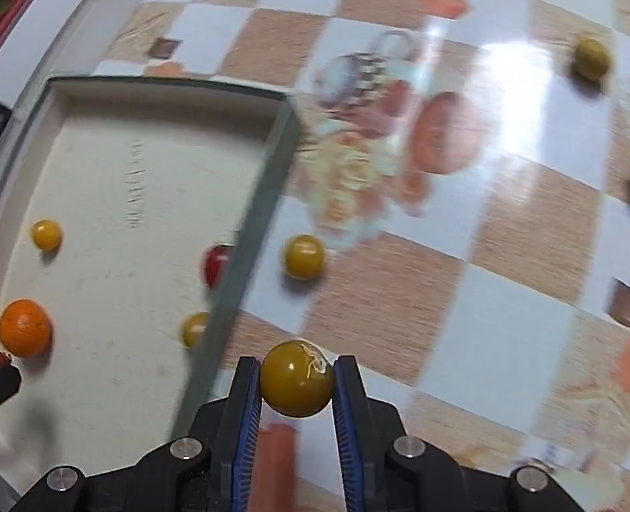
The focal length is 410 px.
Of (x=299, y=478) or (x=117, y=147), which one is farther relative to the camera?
(x=117, y=147)

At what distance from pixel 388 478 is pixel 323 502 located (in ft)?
0.470

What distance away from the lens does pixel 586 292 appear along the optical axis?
6.85 inches

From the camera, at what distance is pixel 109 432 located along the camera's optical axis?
0.213 m

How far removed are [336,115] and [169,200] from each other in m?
0.110

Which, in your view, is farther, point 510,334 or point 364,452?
point 510,334

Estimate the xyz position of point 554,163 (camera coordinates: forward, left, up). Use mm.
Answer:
(192, -130, 51)

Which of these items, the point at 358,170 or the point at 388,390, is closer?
the point at 388,390

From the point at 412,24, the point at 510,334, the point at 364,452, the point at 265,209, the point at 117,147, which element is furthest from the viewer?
the point at 117,147

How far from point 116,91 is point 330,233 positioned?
0.595 ft

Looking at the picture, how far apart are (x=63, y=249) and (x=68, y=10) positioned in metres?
1.475

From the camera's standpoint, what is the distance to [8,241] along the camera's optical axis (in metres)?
0.257

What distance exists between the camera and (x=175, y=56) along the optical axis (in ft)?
0.887

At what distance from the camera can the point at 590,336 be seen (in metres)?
0.169

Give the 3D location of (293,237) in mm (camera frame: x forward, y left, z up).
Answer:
(200, 11, 9)

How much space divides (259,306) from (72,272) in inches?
5.37

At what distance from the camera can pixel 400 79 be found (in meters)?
0.223

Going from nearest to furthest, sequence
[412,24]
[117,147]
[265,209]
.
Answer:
1. [265,209]
2. [412,24]
3. [117,147]

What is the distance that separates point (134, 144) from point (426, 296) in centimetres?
20.7

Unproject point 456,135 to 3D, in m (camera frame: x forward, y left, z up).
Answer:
(0.208, -0.077, 0.065)

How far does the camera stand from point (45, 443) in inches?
8.74

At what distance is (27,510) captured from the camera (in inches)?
1.82

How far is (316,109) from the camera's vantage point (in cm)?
23.3
